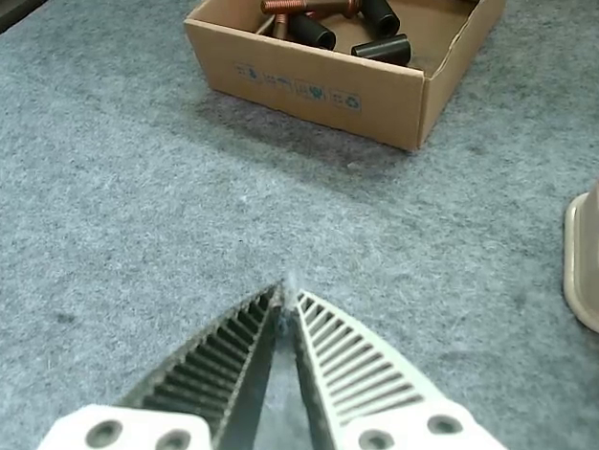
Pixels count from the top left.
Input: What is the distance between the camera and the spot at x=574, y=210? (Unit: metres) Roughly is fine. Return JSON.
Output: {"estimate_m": 0.20}
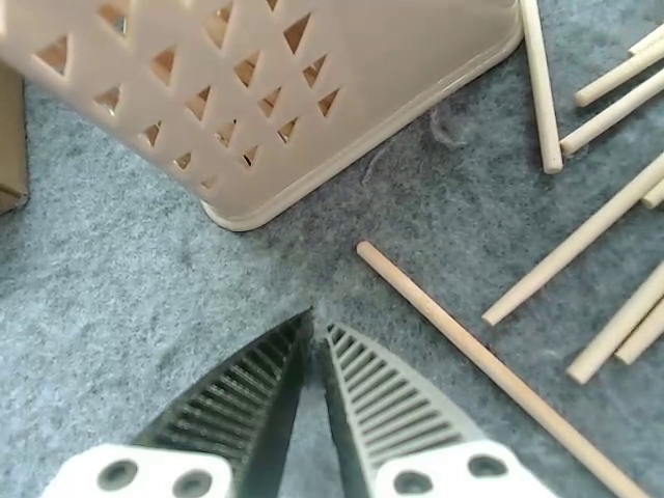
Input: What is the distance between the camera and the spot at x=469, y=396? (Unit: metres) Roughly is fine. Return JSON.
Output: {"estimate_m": 0.14}
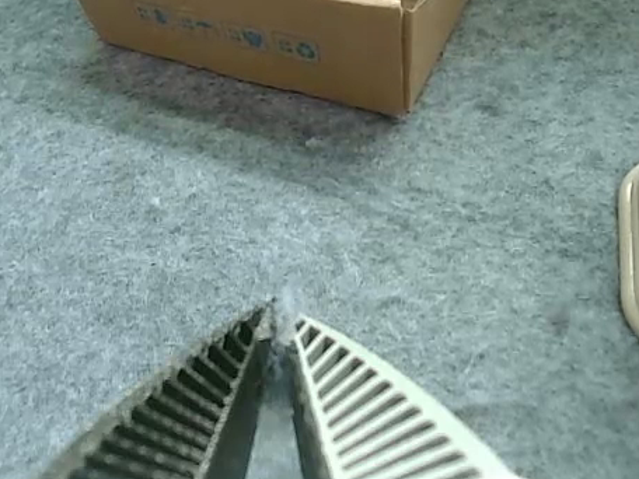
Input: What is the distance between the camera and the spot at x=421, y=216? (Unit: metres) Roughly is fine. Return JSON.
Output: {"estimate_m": 0.22}
